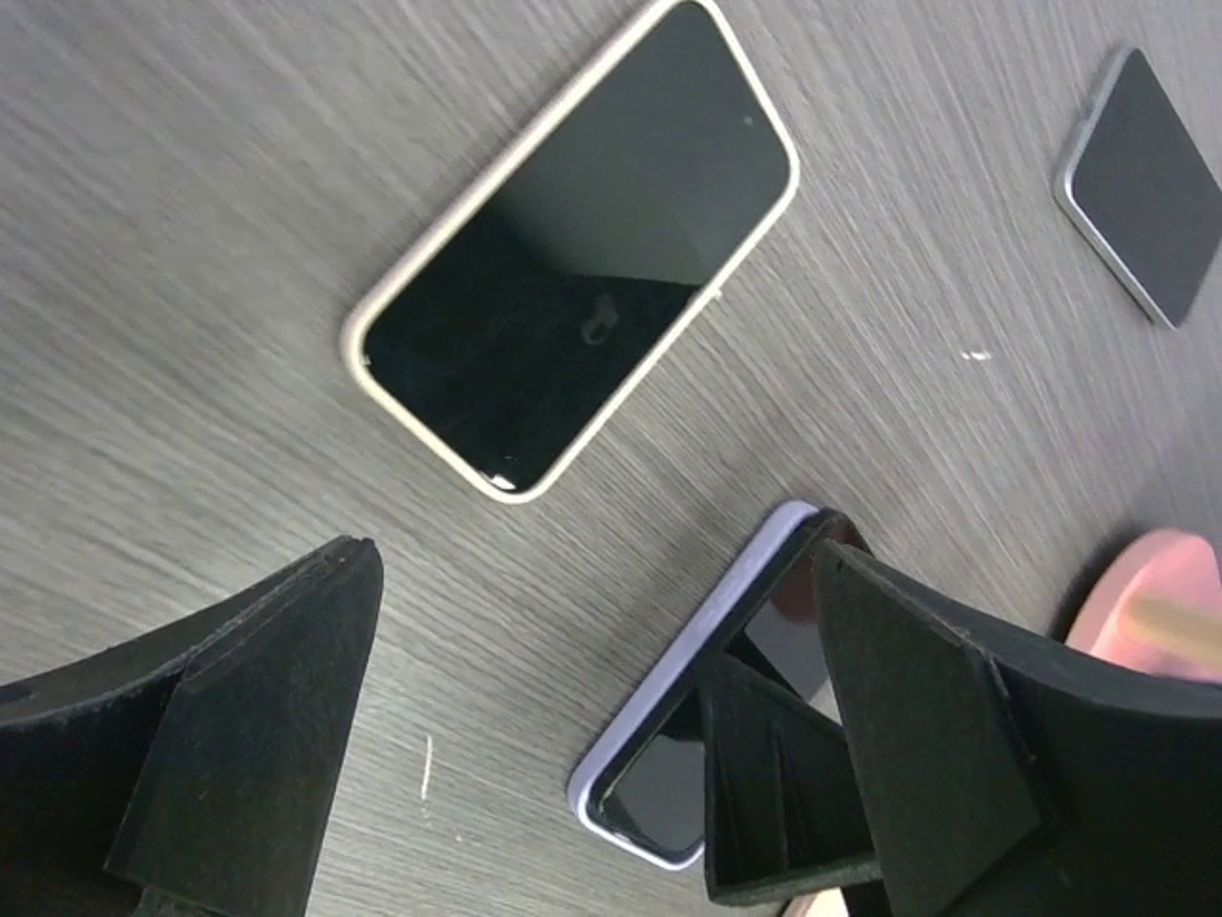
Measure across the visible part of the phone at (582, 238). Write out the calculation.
Real size ≈ 7.5 cm
Endpoints: (499, 161), (681, 330)
Apparent size = √((681 - 499)² + (330 - 161)²) = 248 px
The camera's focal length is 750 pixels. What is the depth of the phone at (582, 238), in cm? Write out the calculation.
Distance = focal length · real size / apparent size = 750 · 7.5 / 248 = 22.7 cm
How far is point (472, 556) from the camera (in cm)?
23.4
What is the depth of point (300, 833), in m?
0.109
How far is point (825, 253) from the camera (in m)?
0.280
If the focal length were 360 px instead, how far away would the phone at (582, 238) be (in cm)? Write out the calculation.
Distance = focal length · real size / apparent size = 360 · 7.5 / 248 = 10.9 cm
